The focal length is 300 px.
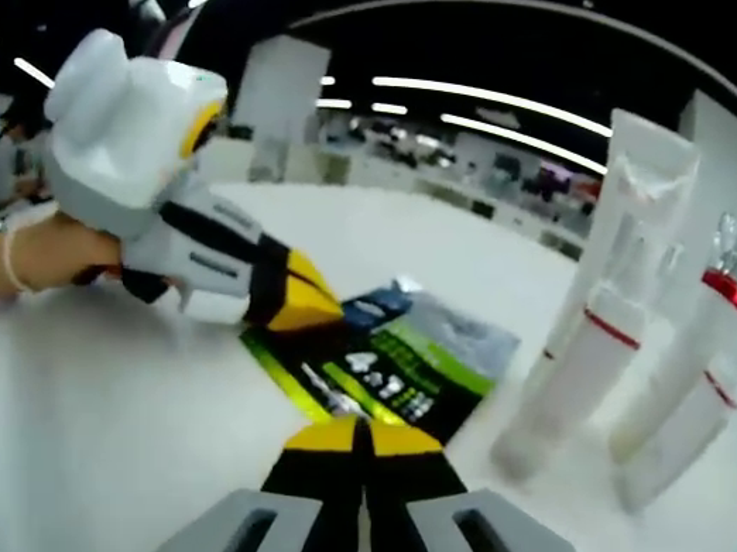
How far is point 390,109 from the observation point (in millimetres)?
4353

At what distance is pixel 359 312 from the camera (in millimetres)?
210

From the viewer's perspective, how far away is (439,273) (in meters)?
0.335

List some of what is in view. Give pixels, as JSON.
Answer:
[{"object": "clear bottle", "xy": [736, 268]}]

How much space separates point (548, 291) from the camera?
0.391m

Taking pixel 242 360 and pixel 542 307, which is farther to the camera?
pixel 542 307

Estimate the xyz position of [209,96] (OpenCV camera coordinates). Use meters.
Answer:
(-0.060, -0.069, 0.088)

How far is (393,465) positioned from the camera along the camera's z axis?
0.073 m

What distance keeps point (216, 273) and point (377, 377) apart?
98 millimetres

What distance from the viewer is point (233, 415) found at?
111 mm

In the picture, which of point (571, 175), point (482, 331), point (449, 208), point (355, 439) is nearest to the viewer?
point (355, 439)

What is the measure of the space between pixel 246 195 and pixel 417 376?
426 mm

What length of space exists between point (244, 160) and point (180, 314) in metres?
1.994

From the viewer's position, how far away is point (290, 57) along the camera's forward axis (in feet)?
11.143

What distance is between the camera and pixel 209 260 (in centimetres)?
12.9

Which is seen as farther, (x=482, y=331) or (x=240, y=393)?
(x=482, y=331)

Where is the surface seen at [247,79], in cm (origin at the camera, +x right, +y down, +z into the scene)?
(-174.6, -289.8, 345.4)

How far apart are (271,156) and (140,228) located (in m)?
3.667
